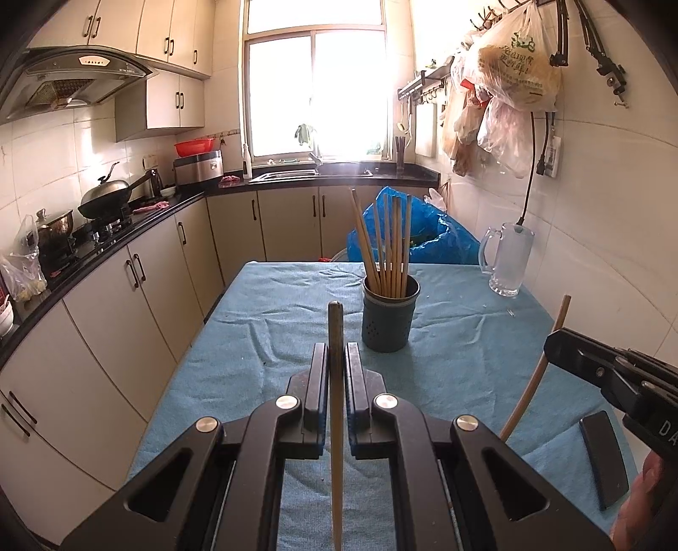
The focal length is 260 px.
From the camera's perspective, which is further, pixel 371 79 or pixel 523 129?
pixel 371 79

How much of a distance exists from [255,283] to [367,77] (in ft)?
6.286

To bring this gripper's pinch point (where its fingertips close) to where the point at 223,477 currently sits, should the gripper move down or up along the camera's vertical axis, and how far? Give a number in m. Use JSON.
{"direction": "down", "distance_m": 0.024}

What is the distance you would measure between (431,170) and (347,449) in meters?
1.603

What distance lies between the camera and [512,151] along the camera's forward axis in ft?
1.844

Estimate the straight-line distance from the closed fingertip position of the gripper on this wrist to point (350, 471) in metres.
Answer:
0.190

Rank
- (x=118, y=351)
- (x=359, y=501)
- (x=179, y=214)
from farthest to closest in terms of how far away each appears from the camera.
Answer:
(x=179, y=214), (x=118, y=351), (x=359, y=501)

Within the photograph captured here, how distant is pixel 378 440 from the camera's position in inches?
2.58

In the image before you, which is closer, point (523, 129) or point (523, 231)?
point (523, 231)

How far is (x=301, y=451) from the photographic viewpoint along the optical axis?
6.7 centimetres

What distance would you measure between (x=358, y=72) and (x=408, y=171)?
91.4 cm

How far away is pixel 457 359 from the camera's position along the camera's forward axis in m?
0.358

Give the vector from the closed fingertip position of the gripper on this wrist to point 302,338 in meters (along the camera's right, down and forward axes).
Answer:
(-0.054, 0.052, 0.277)

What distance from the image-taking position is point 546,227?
54.2 centimetres

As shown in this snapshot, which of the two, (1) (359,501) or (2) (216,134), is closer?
(1) (359,501)

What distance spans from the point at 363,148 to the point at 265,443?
6.933 feet

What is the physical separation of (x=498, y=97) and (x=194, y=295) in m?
1.659

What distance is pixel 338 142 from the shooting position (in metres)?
1.830

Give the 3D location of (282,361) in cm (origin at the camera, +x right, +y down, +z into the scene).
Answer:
(-8.0, 11.4, 36.4)

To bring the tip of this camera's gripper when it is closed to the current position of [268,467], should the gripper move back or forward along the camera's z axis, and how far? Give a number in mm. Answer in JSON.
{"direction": "back", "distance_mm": 78}

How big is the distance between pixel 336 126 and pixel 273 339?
6.216 ft

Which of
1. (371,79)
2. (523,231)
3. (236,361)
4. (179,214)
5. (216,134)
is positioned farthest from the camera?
(216,134)

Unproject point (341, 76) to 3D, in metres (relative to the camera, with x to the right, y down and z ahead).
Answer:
(0.036, -1.603, 1.540)

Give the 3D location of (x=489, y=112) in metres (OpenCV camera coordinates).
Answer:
(0.440, -0.494, 0.531)

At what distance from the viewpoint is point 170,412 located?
265mm

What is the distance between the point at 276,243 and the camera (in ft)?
5.251

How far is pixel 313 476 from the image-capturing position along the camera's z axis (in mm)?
219
